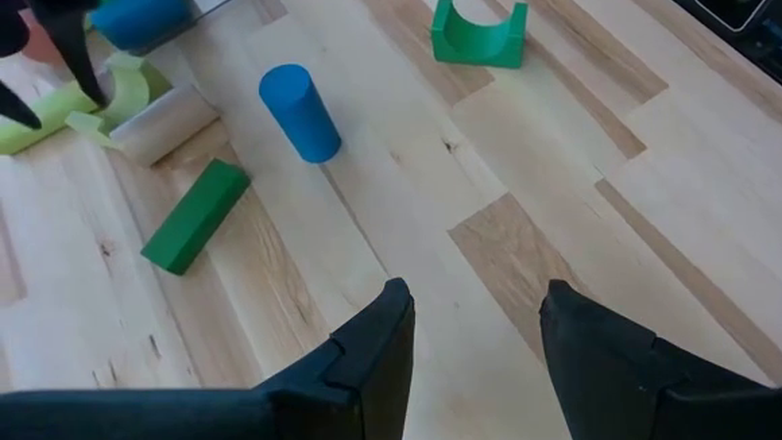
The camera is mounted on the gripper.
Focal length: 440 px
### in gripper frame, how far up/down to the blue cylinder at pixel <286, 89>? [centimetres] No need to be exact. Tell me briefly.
You'd move 5 centimetres up.

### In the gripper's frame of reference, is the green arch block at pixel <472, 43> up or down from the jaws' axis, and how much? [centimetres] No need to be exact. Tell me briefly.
You'd move 7 centimetres up.

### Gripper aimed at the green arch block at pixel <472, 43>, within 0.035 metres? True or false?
False

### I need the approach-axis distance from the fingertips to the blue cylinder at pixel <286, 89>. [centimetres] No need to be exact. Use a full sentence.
Measured along the approach axis, the fingertips are short of the blue cylinder at pixel <286, 89> by 15 centimetres.

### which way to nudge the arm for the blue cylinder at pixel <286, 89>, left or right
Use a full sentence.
In this image, the blue cylinder at pixel <286, 89> sits on the gripper's left.

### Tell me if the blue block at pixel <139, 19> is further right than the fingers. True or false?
False

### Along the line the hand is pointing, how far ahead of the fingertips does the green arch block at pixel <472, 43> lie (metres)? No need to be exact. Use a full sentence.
The gripper's remaining advance to be level with the green arch block at pixel <472, 43> is 0.23 metres.

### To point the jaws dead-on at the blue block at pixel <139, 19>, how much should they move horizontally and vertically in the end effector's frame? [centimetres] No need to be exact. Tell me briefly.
You'd move 23 centimetres left and 9 centimetres up.

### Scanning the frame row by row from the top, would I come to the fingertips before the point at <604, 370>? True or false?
True.

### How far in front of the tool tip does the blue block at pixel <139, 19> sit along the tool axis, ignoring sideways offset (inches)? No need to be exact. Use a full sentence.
The blue block at pixel <139, 19> lies ahead of the gripper tips, along the gripper axis, by 10 inches.

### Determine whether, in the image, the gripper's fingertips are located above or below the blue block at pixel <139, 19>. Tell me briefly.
In the image, the gripper's fingertips are below the blue block at pixel <139, 19>.

